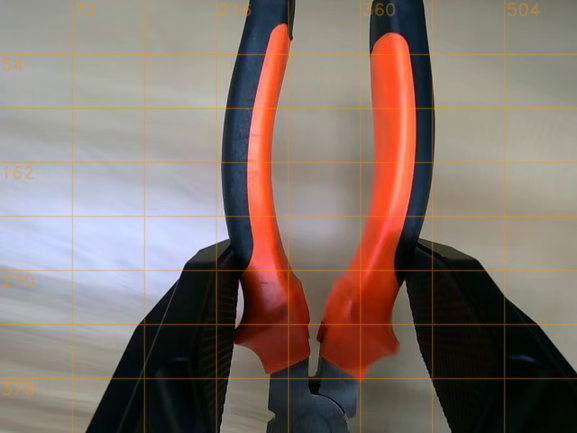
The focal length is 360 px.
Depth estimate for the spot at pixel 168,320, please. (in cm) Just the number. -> 6.4
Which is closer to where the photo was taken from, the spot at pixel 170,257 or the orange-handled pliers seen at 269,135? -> orange-handled pliers seen at 269,135
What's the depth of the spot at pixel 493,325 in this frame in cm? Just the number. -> 6.2
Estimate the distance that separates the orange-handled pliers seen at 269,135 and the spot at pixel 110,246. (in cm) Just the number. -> 10.0
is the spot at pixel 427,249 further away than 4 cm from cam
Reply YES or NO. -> YES
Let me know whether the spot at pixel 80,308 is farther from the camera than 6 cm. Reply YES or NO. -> YES
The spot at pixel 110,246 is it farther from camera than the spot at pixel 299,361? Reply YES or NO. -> YES
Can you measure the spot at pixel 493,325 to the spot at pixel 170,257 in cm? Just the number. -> 11.7
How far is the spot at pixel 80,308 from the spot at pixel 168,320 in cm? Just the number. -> 9.9
